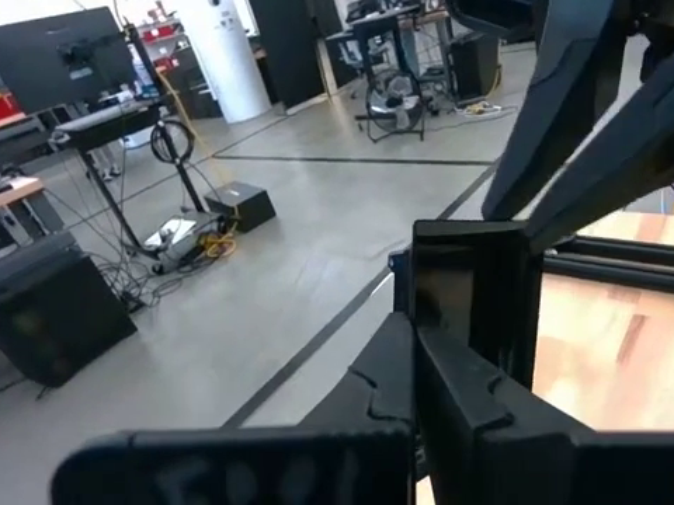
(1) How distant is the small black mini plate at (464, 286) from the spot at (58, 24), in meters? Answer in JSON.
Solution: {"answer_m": 3.00}
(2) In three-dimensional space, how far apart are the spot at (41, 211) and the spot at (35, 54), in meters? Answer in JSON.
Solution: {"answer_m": 0.80}
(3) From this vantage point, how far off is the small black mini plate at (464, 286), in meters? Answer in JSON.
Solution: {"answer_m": 0.13}
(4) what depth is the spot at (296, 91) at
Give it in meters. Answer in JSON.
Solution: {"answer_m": 5.35}
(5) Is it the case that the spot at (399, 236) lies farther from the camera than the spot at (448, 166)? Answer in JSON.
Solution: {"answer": false}
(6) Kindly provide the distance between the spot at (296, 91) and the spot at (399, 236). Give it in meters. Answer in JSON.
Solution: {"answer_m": 3.48}
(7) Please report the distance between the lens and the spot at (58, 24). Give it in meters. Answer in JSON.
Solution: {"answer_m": 2.46}
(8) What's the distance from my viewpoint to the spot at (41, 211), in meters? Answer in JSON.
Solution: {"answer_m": 2.41}
